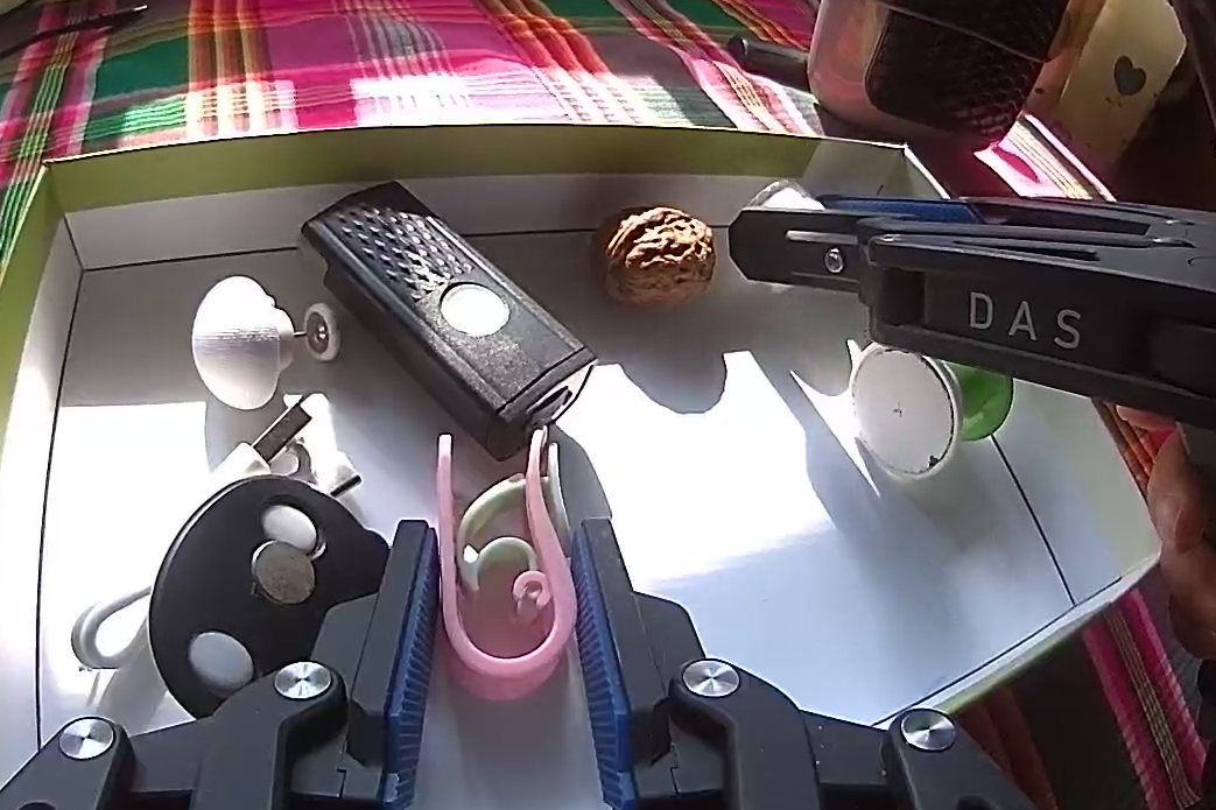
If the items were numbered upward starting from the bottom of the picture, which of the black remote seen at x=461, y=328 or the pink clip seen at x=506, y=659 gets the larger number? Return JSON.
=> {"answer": "the black remote"}
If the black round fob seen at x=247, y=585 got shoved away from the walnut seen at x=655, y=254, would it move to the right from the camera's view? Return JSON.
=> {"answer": "no"}
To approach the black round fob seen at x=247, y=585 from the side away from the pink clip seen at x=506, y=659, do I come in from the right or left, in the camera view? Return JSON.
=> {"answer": "left"}
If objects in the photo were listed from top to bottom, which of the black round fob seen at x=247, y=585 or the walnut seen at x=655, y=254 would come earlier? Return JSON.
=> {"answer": "the walnut"}
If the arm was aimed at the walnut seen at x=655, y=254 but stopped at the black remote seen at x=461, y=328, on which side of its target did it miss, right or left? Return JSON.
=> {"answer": "left"}
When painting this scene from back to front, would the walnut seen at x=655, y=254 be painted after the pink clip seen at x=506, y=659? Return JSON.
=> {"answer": "no"}
